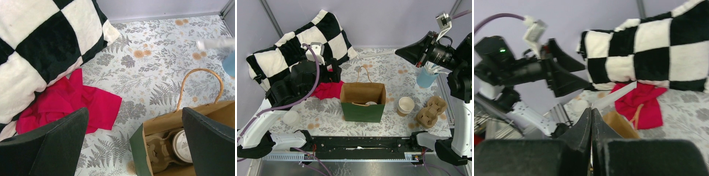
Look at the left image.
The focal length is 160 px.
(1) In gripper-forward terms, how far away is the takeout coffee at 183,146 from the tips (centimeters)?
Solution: 7.8 centimetres
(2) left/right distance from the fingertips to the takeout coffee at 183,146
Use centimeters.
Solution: right: 12.5 centimetres
